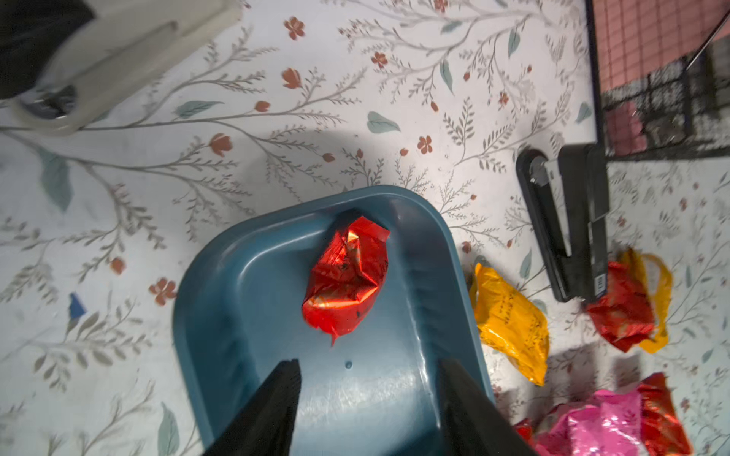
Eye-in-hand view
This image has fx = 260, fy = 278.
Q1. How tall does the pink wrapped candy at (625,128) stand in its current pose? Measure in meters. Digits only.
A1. 0.036

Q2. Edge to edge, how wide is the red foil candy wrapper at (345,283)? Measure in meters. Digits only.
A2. 0.050

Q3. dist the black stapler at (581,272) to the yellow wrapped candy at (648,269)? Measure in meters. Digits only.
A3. 0.111

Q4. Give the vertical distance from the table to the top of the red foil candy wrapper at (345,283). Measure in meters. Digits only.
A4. 0.041

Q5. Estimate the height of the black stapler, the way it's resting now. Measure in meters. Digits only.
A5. 0.061

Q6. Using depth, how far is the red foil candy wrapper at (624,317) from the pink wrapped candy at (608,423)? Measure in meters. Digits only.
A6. 0.097

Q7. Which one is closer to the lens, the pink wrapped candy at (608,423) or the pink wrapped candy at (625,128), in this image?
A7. pink wrapped candy at (608,423)

